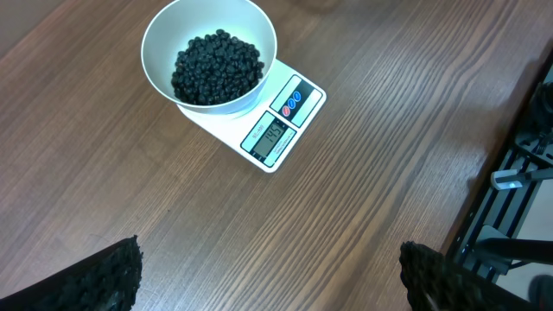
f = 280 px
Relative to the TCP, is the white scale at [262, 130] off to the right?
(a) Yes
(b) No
b
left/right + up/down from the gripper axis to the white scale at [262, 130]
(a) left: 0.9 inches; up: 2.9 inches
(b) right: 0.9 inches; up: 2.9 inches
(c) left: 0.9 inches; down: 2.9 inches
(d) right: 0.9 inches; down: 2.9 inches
c
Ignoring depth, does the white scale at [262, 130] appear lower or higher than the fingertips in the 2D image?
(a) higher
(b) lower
a
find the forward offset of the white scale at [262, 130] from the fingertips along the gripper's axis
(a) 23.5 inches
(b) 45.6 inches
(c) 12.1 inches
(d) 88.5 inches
c
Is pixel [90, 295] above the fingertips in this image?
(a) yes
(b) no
b
